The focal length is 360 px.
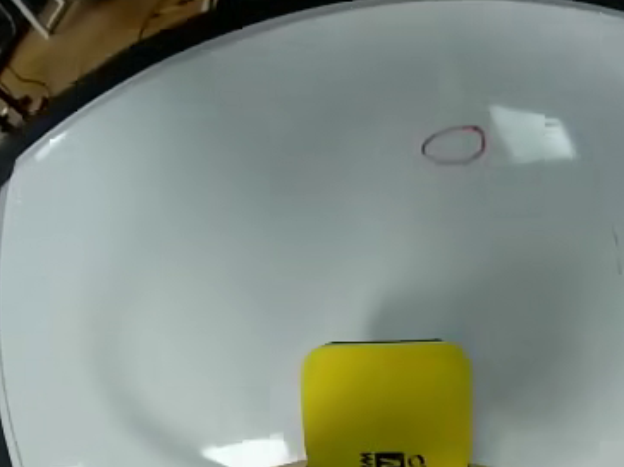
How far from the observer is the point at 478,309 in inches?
6.14

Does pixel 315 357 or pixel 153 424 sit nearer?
pixel 315 357

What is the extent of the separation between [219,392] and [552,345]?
0.555ft

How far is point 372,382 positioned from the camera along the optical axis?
84 millimetres

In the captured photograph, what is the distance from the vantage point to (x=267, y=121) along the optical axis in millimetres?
215

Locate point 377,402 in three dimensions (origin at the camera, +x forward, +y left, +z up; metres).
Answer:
(0.083, -0.016, -0.042)

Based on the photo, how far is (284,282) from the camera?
17.7cm

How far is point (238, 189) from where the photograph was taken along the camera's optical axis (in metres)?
0.201

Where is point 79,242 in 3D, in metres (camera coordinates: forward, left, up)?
(0.214, 0.161, 0.003)

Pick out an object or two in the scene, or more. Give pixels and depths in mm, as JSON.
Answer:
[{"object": "yellow eraser", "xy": [384, 442], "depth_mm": 79}]

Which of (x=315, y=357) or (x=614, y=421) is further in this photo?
(x=614, y=421)

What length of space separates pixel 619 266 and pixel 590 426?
92 mm

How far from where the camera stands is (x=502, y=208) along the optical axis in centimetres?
17.2

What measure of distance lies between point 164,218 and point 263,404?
0.120 meters

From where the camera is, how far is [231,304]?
17.8 cm

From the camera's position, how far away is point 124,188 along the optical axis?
0.220m

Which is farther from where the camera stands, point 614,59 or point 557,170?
point 614,59

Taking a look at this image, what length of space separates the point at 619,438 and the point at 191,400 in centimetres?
23.2
